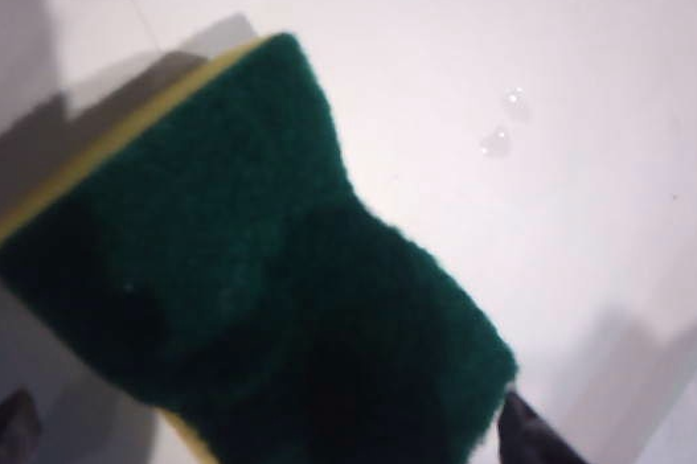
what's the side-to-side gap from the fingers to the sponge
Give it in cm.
1.3 centimeters to the left.

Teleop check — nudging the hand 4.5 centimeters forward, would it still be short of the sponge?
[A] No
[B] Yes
[A]

